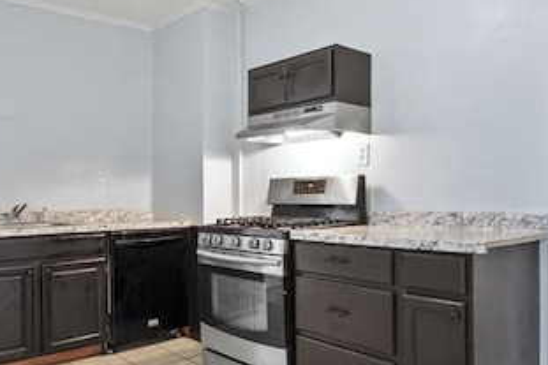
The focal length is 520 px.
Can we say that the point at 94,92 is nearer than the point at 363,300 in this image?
No

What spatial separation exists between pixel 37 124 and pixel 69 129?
0.78 ft

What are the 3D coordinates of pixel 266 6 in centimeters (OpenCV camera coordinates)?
(-5, -130, 391)

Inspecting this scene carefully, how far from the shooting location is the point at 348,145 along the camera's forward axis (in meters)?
3.24

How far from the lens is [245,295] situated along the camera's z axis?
2.80 metres

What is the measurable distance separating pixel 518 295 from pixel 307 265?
94cm

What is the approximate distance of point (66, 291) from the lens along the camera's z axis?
11.1ft

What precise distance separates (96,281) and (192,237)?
77cm

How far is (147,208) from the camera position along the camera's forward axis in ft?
15.0

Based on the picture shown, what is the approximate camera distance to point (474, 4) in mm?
2615

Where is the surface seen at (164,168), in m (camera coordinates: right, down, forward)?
(-0.92, -0.11, 4.44)

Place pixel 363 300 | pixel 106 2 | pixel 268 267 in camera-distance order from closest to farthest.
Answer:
pixel 363 300 → pixel 268 267 → pixel 106 2

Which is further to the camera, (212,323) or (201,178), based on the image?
(201,178)

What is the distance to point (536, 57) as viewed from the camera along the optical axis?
2379mm

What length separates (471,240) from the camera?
1920 millimetres

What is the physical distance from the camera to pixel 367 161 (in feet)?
10.2

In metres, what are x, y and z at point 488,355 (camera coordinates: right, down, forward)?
(0.82, 0.66, 1.98)

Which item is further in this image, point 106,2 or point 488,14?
point 106,2

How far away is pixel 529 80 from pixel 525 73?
0.12ft

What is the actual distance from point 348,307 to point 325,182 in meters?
1.10

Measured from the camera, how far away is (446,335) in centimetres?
197

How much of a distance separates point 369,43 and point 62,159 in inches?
99.2

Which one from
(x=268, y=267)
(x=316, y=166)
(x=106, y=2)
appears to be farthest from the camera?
(x=106, y=2)
